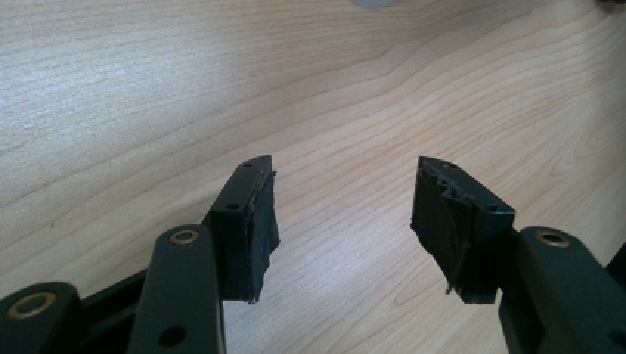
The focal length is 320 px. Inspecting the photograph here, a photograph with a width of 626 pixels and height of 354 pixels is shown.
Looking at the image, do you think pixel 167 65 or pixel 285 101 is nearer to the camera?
pixel 167 65

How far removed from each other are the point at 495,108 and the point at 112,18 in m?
0.225

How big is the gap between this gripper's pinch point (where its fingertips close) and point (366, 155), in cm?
5.7

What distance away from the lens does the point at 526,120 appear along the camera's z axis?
0.793 ft

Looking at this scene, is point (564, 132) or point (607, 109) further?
point (607, 109)

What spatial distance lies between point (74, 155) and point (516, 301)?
131mm

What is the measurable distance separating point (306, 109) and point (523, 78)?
0.191 meters

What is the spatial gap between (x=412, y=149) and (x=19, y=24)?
0.170 metres

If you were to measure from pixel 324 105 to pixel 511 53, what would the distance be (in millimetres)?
170

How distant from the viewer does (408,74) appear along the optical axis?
179 millimetres

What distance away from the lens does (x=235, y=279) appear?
0.080 meters

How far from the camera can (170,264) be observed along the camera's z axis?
0.207ft

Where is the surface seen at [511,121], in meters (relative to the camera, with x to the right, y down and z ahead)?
(0.144, -0.040, 0.231)

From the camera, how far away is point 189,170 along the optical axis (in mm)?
121

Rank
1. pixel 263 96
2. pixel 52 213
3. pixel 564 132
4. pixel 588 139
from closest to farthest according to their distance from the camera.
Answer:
pixel 52 213, pixel 263 96, pixel 564 132, pixel 588 139

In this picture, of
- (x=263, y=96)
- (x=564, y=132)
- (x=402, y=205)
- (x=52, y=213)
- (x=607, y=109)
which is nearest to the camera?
(x=52, y=213)

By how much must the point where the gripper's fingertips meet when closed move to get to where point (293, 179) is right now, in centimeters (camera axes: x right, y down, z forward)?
(-1.9, -0.1, 3.2)

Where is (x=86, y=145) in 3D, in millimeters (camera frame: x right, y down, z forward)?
(-75, -11, 105)

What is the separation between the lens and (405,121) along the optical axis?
0.177m

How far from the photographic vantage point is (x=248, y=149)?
0.436ft

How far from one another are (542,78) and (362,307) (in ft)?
0.762

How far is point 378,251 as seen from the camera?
168 mm

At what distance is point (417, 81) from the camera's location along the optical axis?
0.598 ft

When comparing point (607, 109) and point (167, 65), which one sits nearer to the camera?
point (167, 65)

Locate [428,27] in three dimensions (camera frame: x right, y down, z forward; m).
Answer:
(0.068, -0.088, 0.187)

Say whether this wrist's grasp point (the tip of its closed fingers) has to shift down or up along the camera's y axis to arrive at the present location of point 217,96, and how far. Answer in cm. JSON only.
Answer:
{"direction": "up", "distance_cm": 3.4}

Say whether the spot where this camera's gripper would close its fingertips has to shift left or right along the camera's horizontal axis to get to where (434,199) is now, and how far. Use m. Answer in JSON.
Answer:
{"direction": "right", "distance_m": 0.024}
